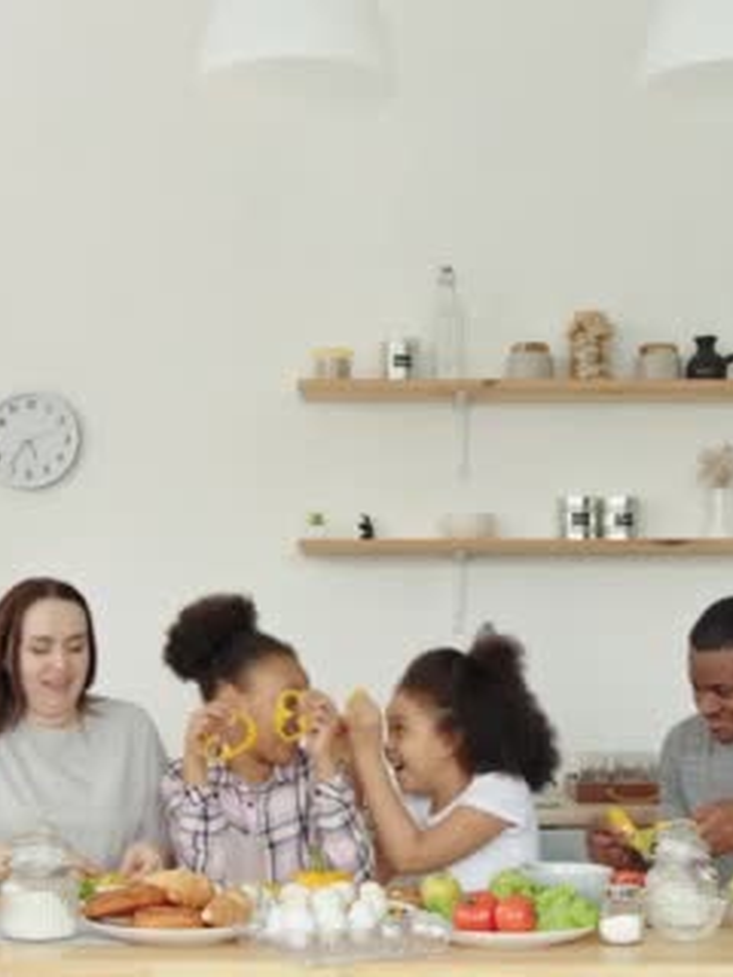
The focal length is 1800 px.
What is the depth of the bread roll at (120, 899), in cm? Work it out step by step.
Edge pixels: (82, 910), (166, 893)
Actual size ≈ 10.2 cm
Size in pixels = √((166 − 82)² + (910 − 893)²) = 86 px
Depth = focal length × actual size ÷ size in pixels = 1800 × 10.2 ÷ 86 = 213.5 cm
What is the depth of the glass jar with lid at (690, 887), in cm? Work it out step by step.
Edge pixels: (685, 819), (685, 940)
Actual size ≈ 14.3 cm
Size in pixels = 940 − 819 = 121 px
Depth = focal length × actual size ÷ size in pixels = 1800 × 14.3 ÷ 121 = 212.7 cm
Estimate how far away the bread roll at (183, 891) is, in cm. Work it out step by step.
Edge pixels: (144, 875), (213, 898)
Actual size ≈ 8.6 cm
Size in pixels = √((213 − 144)² + (898 − 875)²) = 73 px
Depth = focal length × actual size ÷ size in pixels = 1800 × 8.6 ÷ 73 = 212.1 cm
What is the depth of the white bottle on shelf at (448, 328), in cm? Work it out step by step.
Edge pixels: (445, 264), (445, 379)
Actual size ≈ 28.5 cm
Size in pixels = 379 − 264 = 115 px
Depth = focal length × actual size ÷ size in pixels = 1800 × 28.5 ÷ 115 = 446.1 cm
